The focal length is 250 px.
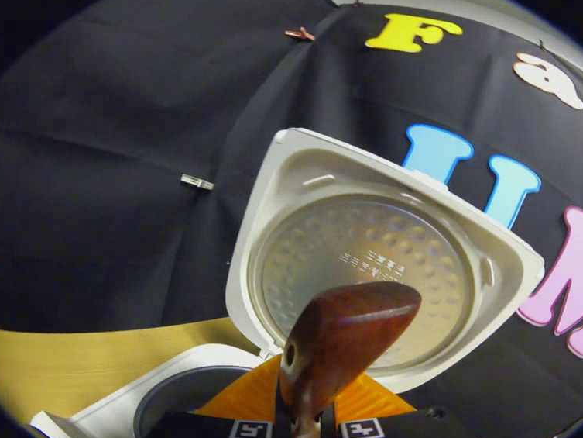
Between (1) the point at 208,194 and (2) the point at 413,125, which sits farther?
(1) the point at 208,194

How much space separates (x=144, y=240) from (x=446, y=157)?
106.1 centimetres

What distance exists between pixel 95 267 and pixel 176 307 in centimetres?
40.7

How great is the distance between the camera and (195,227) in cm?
79.4

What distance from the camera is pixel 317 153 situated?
6.98 inches

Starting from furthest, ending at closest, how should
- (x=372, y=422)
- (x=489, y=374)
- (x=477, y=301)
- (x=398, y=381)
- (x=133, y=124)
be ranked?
(x=133, y=124) > (x=489, y=374) > (x=398, y=381) > (x=477, y=301) > (x=372, y=422)

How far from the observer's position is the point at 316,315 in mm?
60

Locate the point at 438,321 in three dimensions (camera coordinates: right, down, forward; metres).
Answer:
(0.121, 0.092, 0.161)

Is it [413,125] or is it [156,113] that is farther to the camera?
[156,113]

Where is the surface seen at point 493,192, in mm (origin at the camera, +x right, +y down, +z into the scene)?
(469, -87, 437)

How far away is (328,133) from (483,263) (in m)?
0.562

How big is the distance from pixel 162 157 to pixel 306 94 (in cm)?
56.1

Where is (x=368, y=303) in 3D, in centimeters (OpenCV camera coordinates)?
(2.0, 2.5, 5.9)

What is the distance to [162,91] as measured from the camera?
0.719 metres

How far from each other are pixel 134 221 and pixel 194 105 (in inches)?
21.51

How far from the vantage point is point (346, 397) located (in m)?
0.075

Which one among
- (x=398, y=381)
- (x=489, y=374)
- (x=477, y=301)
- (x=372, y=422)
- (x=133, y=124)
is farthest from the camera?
(x=133, y=124)

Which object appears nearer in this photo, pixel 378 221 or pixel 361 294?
pixel 361 294

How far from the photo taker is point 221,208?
754mm

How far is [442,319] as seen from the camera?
0.524ft

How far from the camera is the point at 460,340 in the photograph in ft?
0.496

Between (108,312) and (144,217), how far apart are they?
49.4 centimetres

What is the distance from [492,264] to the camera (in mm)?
140
